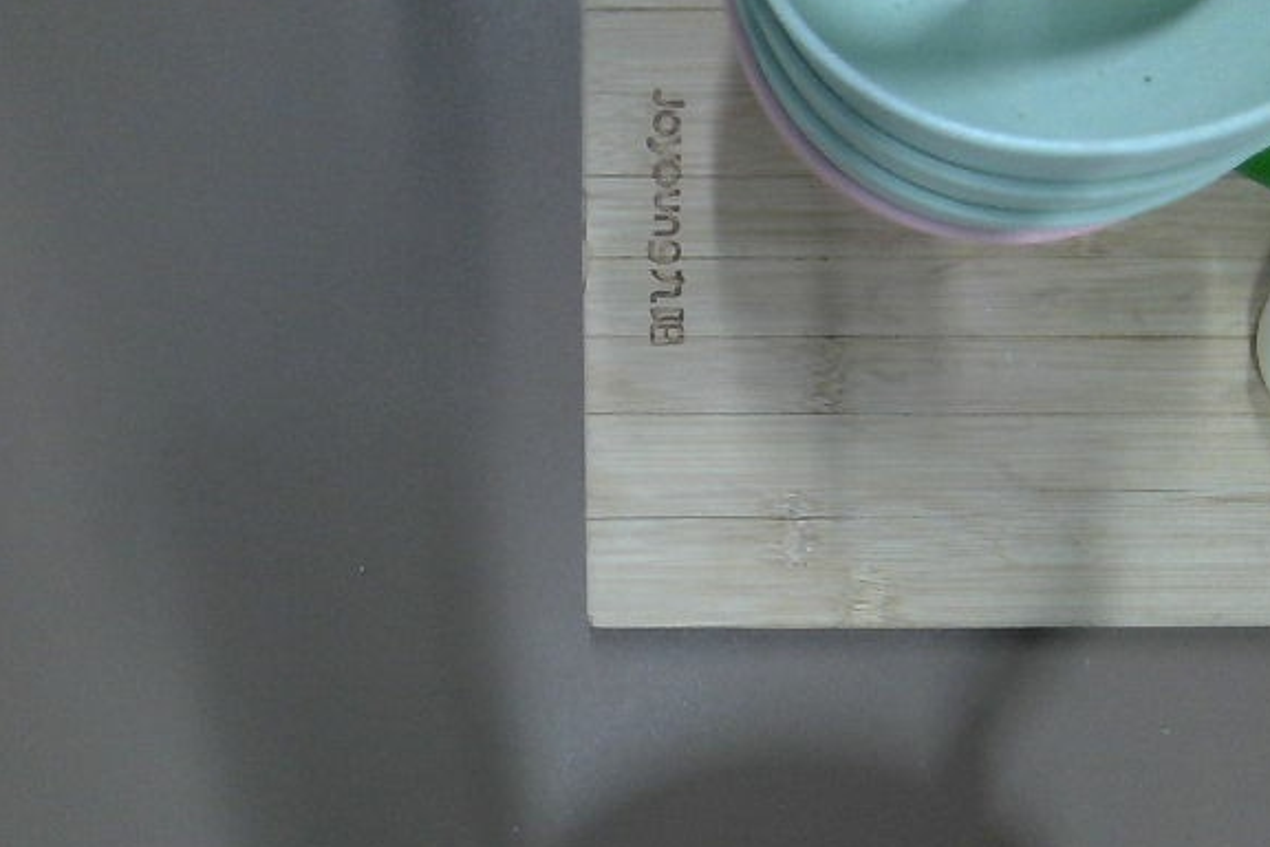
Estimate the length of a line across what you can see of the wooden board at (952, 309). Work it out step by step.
Actual size ≈ 19.4 cm
Edge pixels: (585, 309), (1257, 309)
Size in the image = 1257 - 585 = 672 px
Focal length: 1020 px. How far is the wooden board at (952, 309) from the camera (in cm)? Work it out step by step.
Depth = focal length × actual size / size in the image = 1020 × 19.4 / 672 = 29.4 cm
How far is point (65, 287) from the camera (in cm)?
30.6
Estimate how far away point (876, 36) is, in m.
0.228
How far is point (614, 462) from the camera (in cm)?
29.9
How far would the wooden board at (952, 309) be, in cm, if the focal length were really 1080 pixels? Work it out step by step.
Depth = focal length × actual size / size in the image = 1080 × 19.4 / 672 = 31.2 cm
